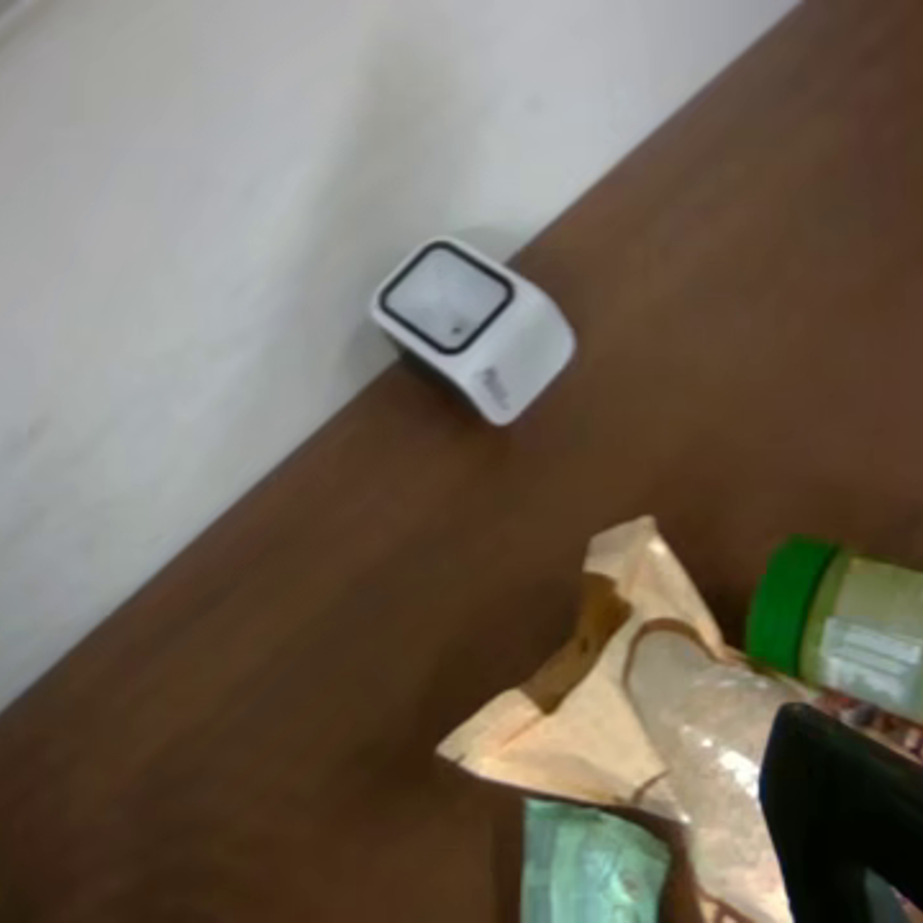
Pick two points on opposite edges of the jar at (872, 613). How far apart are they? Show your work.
Actual size ≈ 6.0 cm
Opposite edges: (846, 694), (889, 565)
Apparent size = sqrt((889 - 846)^2 + (694 - 565)^2) = 136 px
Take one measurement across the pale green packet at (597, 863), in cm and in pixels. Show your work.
Actual size ≈ 6.7 cm
Opposite edges: (523, 860), (669, 867)
Apparent size = sqrt((669 - 523)^2 + (867 - 860)^2) = 146 px
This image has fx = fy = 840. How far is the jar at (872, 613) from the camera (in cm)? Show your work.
Depth = focal length * actual size / apparent size = 840 * 6.0 / 136 = 37.1 cm
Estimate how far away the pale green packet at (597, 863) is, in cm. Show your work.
Depth = focal length * actual size / apparent size = 840 * 6.7 / 146 = 38.5 cm
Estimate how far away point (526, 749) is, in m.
0.357
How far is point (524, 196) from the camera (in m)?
0.681
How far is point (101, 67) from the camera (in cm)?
49.6
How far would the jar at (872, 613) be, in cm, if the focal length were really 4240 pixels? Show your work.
Depth = focal length * actual size / apparent size = 4240 * 6.0 / 136 = 187.1 cm
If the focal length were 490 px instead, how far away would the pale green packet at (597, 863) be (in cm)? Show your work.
Depth = focal length * actual size / apparent size = 490 * 6.7 / 146 = 22.5 cm
